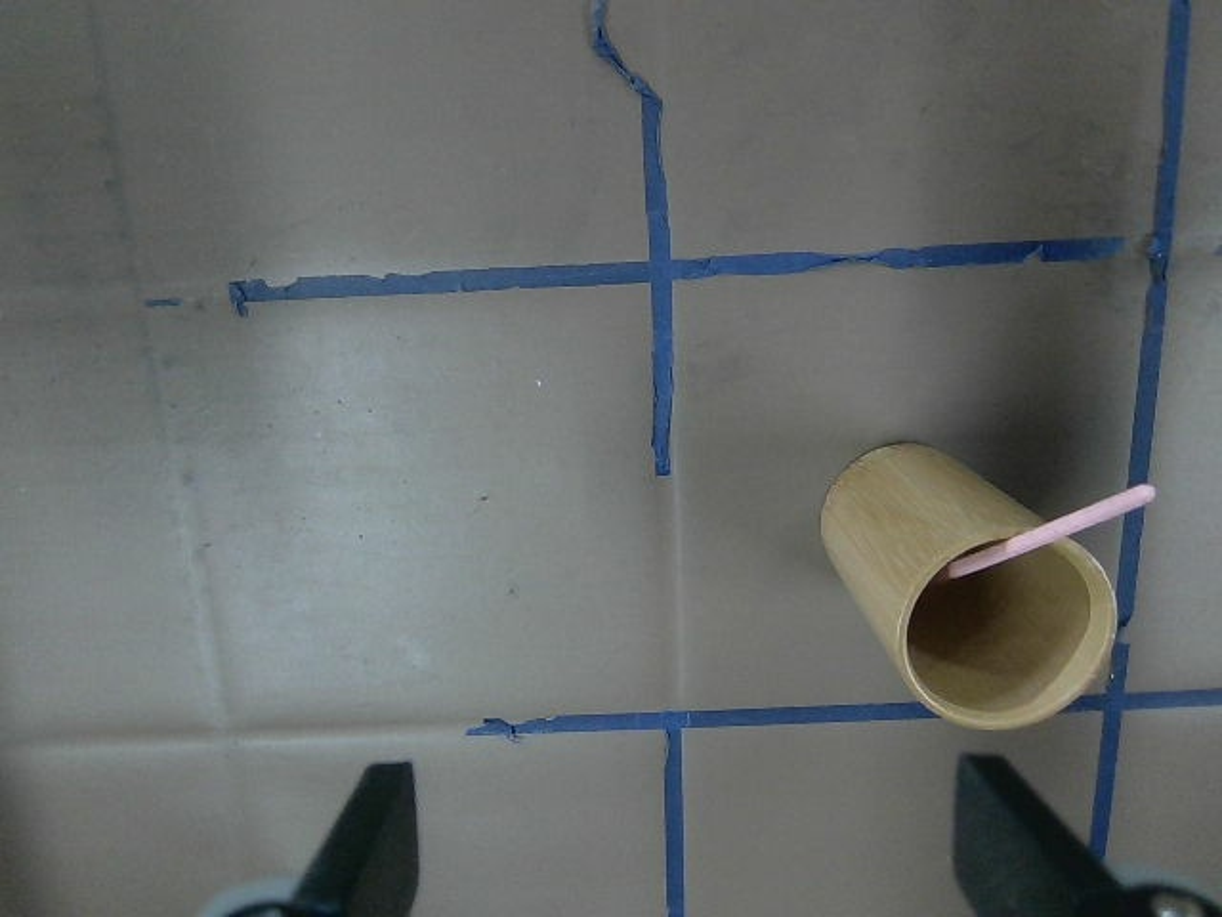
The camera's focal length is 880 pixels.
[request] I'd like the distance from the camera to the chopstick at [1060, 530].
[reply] Approx. 12.2 inches.
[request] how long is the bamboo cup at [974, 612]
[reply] Approx. 5.7 inches.
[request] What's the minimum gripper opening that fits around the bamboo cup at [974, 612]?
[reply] Approx. 3.3 inches.
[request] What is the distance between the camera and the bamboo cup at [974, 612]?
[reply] Approx. 16.2 inches.
